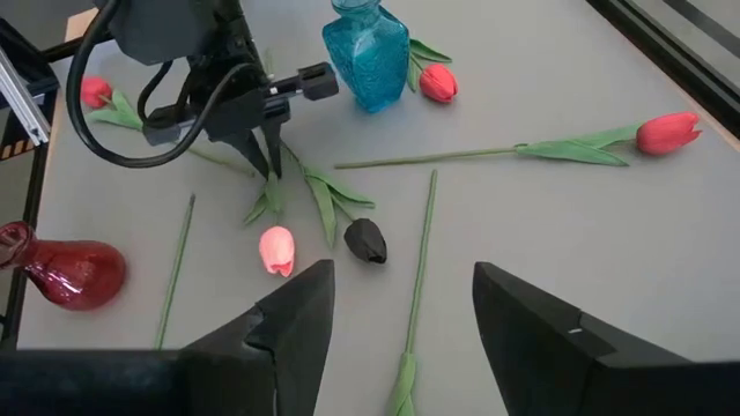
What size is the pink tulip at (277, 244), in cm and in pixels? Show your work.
Physical span: about 4.4 cm
Endpoints: (277, 225), (277, 273)
Span in the image = 273 - 225 = 48 px
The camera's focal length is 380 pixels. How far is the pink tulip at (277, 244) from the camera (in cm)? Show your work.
Depth = focal length * physical span / span in the image = 380 * 4.4 / 48 = 34.8 cm
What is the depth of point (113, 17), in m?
0.222
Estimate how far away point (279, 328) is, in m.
0.065
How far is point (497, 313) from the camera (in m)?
0.089
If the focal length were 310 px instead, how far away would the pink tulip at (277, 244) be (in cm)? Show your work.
Depth = focal length * physical span / span in the image = 310 * 4.4 / 48 = 28.4 cm
